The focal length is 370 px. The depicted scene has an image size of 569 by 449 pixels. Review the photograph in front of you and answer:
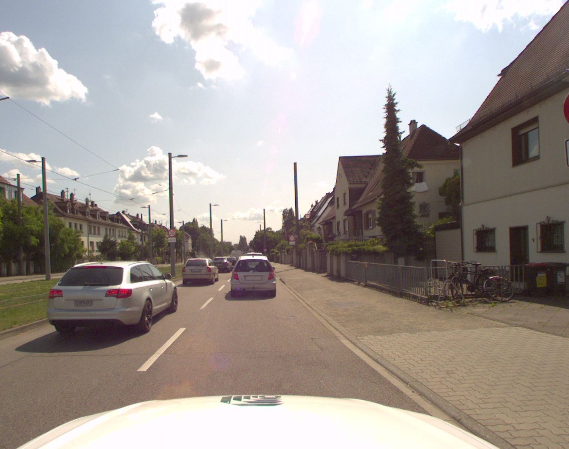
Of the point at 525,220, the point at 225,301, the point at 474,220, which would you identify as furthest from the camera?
the point at 474,220

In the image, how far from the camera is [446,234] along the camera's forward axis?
19186 millimetres

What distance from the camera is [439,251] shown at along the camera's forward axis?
1992 cm

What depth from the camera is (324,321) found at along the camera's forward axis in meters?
8.53

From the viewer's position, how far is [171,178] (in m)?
25.9

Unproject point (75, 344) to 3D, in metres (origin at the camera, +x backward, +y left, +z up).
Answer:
(-6.07, 3.73, -2.10)

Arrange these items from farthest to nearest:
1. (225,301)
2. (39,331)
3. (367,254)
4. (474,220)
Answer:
1. (367,254)
2. (474,220)
3. (225,301)
4. (39,331)

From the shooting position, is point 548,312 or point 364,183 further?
point 364,183

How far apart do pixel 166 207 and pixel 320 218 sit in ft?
110

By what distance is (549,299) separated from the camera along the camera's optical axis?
405 inches

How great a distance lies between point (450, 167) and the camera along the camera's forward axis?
28918 mm

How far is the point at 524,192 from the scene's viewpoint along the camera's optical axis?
13608 millimetres

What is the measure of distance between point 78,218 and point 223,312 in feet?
193

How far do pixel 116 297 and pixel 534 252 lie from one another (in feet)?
42.6

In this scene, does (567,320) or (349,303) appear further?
(349,303)

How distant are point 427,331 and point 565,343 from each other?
198cm

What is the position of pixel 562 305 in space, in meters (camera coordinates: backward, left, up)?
(-9.26, -6.40, -1.91)

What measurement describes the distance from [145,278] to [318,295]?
7.48 m

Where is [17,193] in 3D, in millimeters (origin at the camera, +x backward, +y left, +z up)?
(-44533, 34342, 3934)

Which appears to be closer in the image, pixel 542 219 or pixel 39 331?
pixel 39 331

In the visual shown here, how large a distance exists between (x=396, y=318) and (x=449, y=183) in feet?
61.9

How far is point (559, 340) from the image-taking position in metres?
6.06

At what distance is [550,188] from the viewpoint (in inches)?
491
